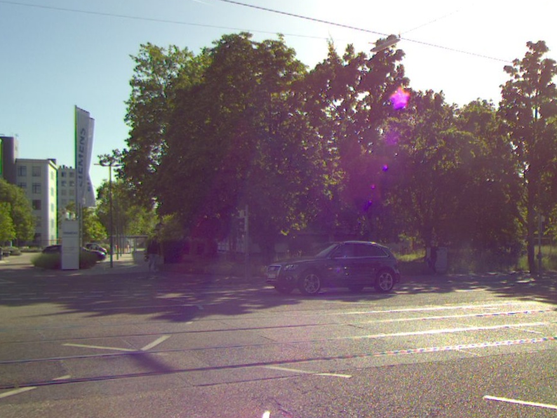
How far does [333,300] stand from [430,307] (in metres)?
2.45

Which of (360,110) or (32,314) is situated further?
(360,110)

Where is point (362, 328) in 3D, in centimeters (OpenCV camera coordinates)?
(139, 190, 1025)

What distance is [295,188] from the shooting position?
3611 cm

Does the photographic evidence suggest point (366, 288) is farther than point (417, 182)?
No

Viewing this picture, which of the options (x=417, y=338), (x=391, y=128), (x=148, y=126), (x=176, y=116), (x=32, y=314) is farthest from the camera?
(x=148, y=126)

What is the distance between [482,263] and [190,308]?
25.5 meters

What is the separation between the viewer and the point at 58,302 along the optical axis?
1461cm

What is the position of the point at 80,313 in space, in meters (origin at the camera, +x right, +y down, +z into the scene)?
(-3.68, 1.89, 12.17)

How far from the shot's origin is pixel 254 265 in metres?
30.9

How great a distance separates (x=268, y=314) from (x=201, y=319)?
1.36 m

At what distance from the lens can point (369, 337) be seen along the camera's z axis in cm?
934

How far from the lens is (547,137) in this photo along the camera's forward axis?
35252mm

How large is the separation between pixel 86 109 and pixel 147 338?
37.2m

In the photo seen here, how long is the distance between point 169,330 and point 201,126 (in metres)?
24.2

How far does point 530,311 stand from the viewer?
12373 millimetres

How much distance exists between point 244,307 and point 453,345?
18.9ft

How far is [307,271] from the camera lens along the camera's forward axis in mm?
19144

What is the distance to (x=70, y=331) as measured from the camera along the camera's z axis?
970 centimetres

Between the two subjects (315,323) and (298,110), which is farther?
(298,110)

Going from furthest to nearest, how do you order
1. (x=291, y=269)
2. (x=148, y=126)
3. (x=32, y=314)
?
(x=148, y=126), (x=291, y=269), (x=32, y=314)

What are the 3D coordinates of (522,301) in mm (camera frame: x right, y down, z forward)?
(5756, 2097, 14169)

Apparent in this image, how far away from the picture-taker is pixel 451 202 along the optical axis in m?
39.7
